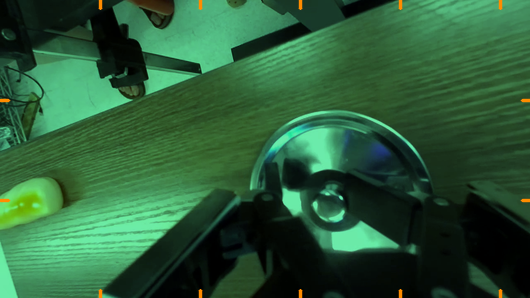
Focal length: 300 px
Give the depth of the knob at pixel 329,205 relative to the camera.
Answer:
Somewhere near 12.5 centimetres.
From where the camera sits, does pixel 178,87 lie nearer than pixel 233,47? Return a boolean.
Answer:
true
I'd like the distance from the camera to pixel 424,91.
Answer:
Its depth is about 15.0 centimetres.
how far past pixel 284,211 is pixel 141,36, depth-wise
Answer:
By about 99.6 centimetres.
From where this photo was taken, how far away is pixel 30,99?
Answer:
Maybe 138.9 centimetres.
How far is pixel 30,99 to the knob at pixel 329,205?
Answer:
It's about 169.4 centimetres.
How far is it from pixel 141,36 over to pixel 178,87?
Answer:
Straight line: 106.0 centimetres.
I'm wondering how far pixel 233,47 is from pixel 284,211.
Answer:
About 90.1 centimetres apart.
